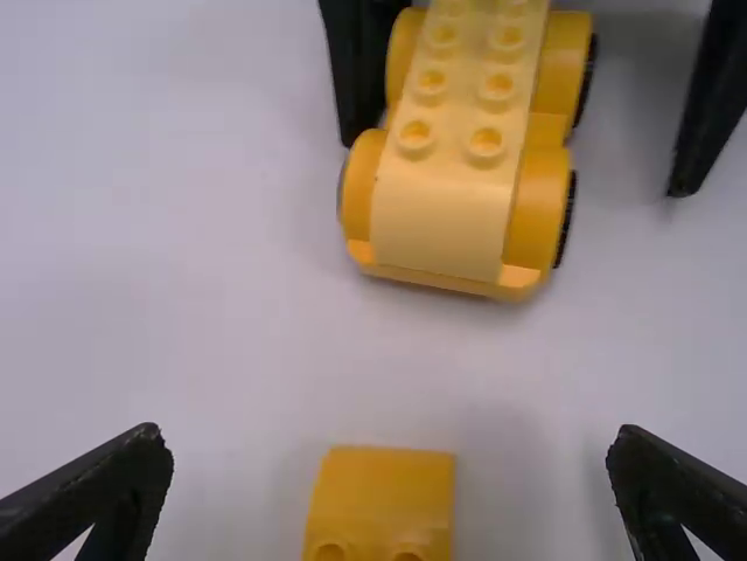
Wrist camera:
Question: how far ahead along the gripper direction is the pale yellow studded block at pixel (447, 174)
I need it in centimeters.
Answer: 3.6 centimeters.

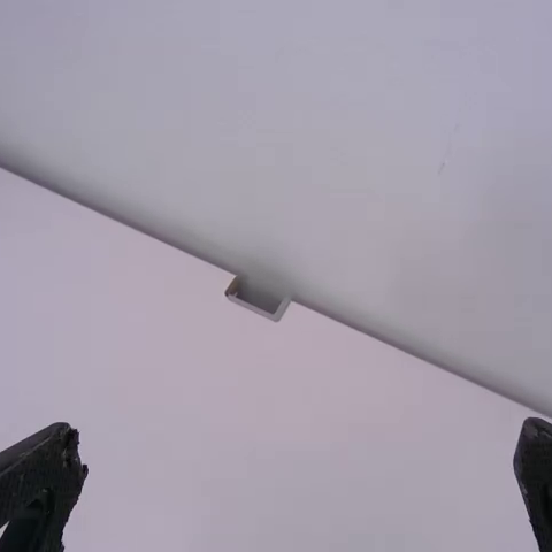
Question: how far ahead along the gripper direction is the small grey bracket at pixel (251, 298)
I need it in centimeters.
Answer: 37.9 centimeters.

